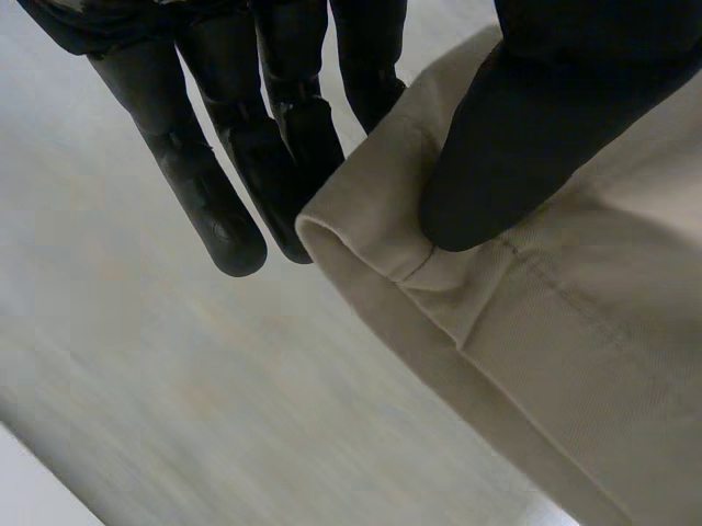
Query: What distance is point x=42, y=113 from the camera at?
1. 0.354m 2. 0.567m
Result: 2. 0.567m
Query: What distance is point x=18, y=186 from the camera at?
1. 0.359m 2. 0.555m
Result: 2. 0.555m
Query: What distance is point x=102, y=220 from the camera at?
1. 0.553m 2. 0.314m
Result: 1. 0.553m
